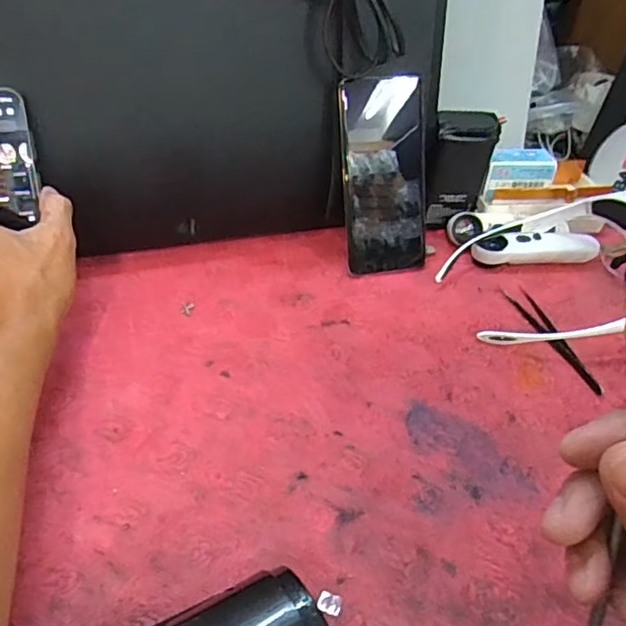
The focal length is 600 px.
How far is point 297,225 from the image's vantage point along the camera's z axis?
55.0 cm

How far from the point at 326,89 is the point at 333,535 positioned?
1.134ft

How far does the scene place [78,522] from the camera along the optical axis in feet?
1.045

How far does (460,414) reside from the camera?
15.79 inches

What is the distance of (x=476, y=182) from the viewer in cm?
56.3

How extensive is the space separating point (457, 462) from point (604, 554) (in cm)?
17.9

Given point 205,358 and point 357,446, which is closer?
point 357,446

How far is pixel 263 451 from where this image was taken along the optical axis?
36.4 cm

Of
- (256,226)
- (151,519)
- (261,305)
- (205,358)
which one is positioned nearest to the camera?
(151,519)

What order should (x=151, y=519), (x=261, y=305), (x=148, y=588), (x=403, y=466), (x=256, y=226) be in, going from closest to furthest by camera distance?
(x=148, y=588) → (x=151, y=519) → (x=403, y=466) → (x=261, y=305) → (x=256, y=226)

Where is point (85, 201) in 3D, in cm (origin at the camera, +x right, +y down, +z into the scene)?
(-18.0, -8.8, 47.5)

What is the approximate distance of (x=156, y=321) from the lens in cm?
45.6

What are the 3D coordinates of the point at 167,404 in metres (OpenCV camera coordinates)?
(-0.095, 0.060, 0.392)

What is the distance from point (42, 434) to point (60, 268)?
10.5 centimetres

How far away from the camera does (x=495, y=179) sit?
1.887 ft

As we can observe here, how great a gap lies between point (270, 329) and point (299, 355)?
0.036m

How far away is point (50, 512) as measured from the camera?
32.1 cm

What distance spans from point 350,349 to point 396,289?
88 millimetres

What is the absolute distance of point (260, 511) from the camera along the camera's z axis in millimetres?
332

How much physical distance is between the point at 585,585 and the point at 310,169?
405 mm

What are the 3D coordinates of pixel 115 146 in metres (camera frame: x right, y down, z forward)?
(-0.154, -0.130, 0.468)

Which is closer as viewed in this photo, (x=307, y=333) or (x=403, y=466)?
(x=403, y=466)
